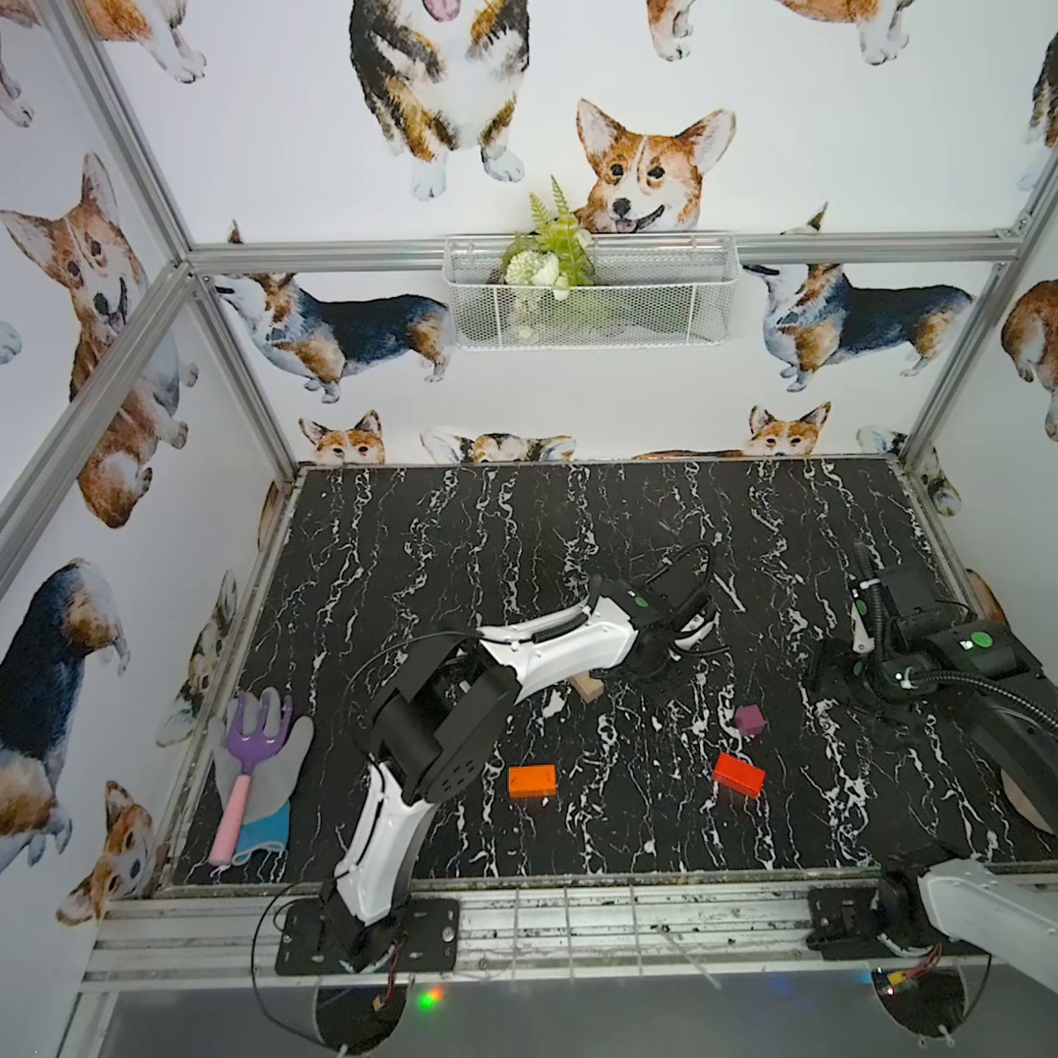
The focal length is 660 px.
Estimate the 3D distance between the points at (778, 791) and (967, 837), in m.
0.232
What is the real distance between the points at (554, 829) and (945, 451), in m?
0.956
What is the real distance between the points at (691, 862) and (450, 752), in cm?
45.0
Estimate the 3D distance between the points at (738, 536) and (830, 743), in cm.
36.9
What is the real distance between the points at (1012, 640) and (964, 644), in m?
0.039
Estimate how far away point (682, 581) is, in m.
0.782
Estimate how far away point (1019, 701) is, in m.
0.486
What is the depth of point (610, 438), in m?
1.263
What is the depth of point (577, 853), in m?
0.813
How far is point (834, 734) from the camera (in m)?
0.907
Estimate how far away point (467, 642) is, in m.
0.549
